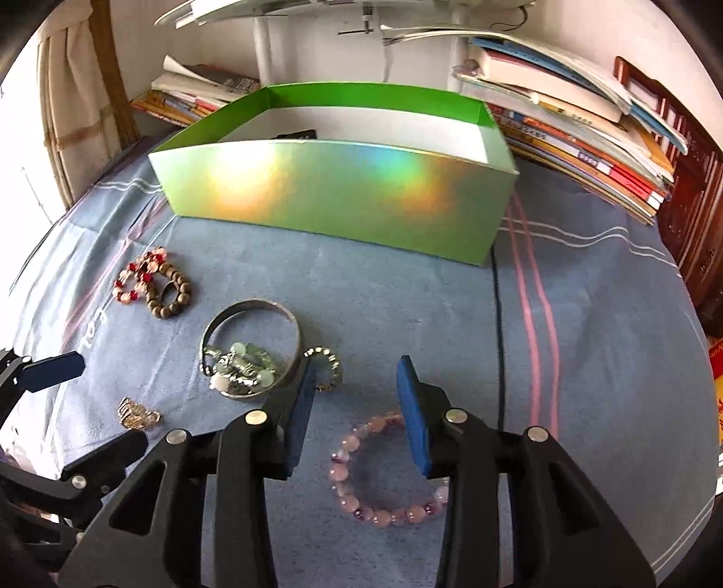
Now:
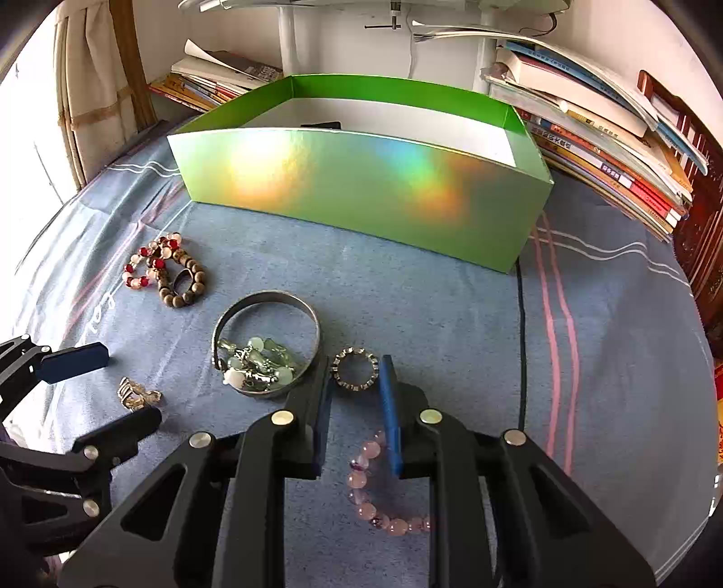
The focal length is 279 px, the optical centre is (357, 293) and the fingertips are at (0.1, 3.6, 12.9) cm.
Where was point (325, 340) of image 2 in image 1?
[304, 342]
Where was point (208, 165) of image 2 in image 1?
[189, 180]
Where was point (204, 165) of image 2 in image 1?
[185, 180]
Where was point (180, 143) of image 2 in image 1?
[160, 161]
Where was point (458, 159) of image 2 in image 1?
[427, 159]
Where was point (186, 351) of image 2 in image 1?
[175, 359]
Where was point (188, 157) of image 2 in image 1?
[169, 173]
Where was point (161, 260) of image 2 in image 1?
[149, 274]
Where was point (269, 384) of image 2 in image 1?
[252, 387]
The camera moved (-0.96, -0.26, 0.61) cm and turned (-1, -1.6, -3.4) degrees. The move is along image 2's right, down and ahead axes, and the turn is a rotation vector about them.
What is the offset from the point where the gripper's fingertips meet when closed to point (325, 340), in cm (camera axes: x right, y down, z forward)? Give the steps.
Match in image 1: (304, 342)
Lens distortion: too large to triangulate
Depth by eye ≈ 14.0 cm
Right of the camera = (x − centre x) × depth / focal length = (325 − 357) × 14.0 / 279 = -1.6 cm
Down from the camera = (y − centre y) × depth / focal length = (340 − 293) × 14.0 / 279 = 2.4 cm
Offset = (right, down, depth) − fingertips = (-1.6, 2.4, 14.0) − (0.1, 3.6, 12.9) = (-1.7, -1.2, 1.1) cm
Between the fingers? maybe
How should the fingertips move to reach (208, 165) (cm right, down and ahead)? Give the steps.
Match in image 1: (189, 180)
Lens distortion: too large to triangulate
Depth by eye ≈ 17.6 cm
Right of the camera ≈ -11.5 cm
Down from the camera ≈ -9.9 cm
Offset = (right, down, depth) − fingertips = (-11.5, -9.9, 17.6) − (0.1, 3.6, 12.9) = (-11.6, -13.5, 4.7) cm
Between the fingers? no
